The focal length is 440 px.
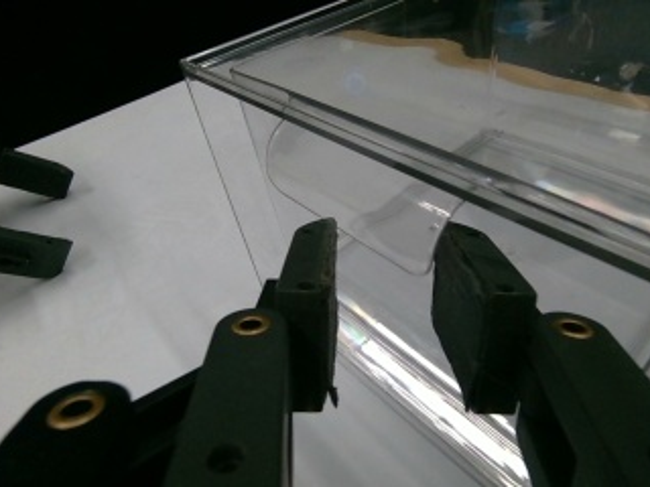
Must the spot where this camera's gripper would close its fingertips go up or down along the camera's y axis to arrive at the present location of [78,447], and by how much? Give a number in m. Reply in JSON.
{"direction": "down", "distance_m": 0.017}

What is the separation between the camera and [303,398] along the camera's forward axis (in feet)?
0.264

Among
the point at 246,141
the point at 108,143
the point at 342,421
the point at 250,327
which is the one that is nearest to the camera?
the point at 250,327

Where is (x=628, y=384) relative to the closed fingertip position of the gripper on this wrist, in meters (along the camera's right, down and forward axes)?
(0.025, 0.012, -0.056)

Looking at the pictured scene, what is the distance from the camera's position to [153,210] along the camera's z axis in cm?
29.3

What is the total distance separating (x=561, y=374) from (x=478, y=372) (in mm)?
17

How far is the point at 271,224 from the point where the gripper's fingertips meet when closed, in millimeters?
75

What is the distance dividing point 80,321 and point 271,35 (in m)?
0.169

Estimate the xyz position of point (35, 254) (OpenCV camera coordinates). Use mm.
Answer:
(-151, 6, 238)

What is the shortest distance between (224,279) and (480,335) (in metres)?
0.180

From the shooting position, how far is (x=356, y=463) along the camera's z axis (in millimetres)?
155

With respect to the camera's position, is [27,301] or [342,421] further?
[27,301]

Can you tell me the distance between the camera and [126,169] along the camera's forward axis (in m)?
0.338

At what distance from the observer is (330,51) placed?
17.6cm

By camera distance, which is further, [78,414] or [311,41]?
[311,41]

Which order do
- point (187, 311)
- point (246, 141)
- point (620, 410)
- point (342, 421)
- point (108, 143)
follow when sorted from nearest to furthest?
point (620, 410)
point (246, 141)
point (342, 421)
point (187, 311)
point (108, 143)

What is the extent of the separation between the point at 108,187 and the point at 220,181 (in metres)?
0.085

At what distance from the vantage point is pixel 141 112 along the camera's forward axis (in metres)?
0.411

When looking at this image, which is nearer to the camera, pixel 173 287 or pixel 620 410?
pixel 620 410

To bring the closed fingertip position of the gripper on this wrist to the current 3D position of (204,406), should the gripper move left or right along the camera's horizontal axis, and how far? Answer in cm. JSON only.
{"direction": "left", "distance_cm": 3.0}

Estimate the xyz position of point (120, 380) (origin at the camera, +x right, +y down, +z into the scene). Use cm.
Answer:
(-8.9, 6.0, 19.8)

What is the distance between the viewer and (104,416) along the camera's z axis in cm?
5.8

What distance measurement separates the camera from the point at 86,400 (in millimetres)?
61

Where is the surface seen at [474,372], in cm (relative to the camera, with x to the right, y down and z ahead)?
(2.6, 2.2, 7.5)

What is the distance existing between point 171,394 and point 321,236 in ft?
0.145

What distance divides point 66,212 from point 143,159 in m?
0.069

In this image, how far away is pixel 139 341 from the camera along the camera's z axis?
0.212 metres
